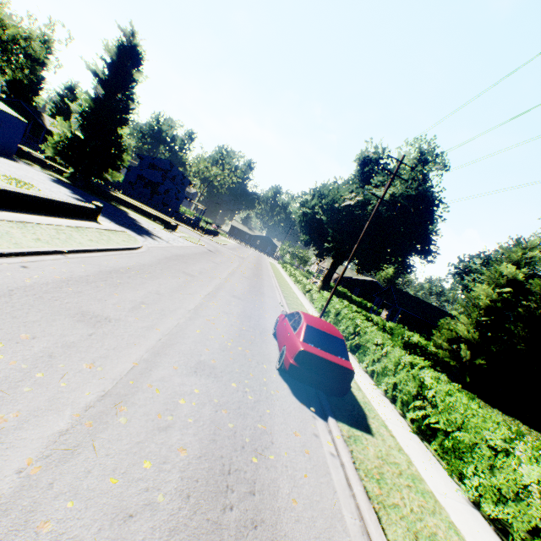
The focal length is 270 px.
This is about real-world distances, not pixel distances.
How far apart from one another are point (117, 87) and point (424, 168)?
113ft

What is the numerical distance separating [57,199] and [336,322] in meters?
15.7

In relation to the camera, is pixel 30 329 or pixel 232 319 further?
pixel 232 319

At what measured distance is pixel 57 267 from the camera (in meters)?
7.47

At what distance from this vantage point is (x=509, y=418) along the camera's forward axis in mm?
17234

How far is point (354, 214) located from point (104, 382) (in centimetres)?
3280

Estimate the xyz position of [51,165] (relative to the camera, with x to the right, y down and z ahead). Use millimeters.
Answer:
(-22934, -11046, 28391)

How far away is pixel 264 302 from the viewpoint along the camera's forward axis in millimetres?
16203

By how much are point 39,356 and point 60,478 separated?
2.14 m

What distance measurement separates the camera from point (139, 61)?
26.2 metres

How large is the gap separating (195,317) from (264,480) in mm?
5519

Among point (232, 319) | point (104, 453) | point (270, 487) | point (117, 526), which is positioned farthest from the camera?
point (232, 319)

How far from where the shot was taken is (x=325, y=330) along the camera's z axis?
812cm

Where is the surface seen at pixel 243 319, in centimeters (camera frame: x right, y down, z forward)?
(-111, 197, 1096)

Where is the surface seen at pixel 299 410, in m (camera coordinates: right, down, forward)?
(0.68, 3.27, 6.32)

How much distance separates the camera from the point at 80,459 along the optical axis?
10.00 feet

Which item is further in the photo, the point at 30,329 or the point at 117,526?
the point at 30,329

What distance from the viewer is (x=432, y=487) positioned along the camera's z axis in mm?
5676

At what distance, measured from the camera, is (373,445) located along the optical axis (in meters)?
6.12

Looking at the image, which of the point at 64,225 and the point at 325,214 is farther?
the point at 325,214

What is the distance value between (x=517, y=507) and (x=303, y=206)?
38759 mm

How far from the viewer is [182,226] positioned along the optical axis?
40406 mm

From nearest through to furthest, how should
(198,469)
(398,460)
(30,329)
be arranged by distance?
(198,469) < (30,329) < (398,460)
